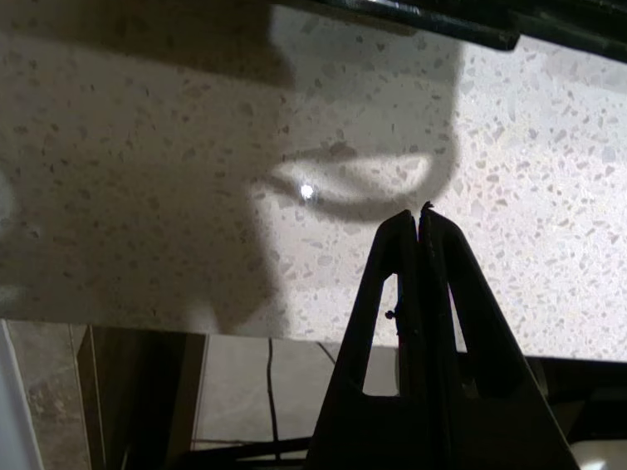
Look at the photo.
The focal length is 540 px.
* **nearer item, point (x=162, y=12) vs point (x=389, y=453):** point (x=389, y=453)
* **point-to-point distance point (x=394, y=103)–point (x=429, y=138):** 0.7 inches
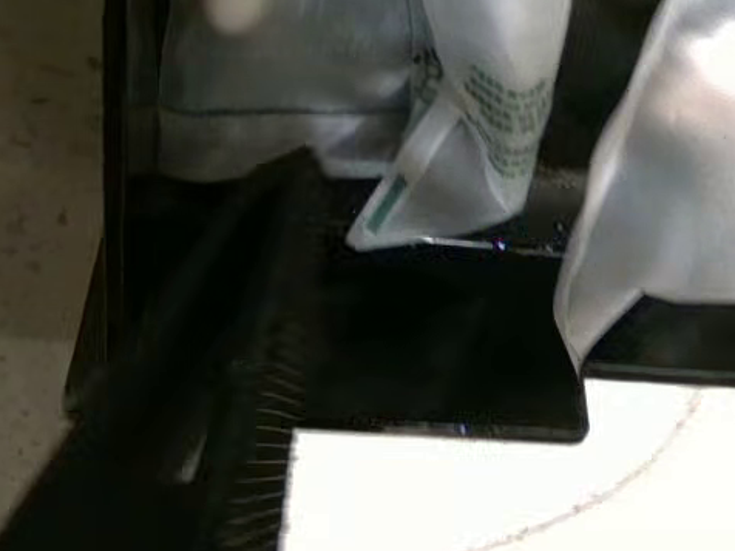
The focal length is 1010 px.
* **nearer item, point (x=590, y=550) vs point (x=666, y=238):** point (x=666, y=238)
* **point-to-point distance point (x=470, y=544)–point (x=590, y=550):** 1.5 inches
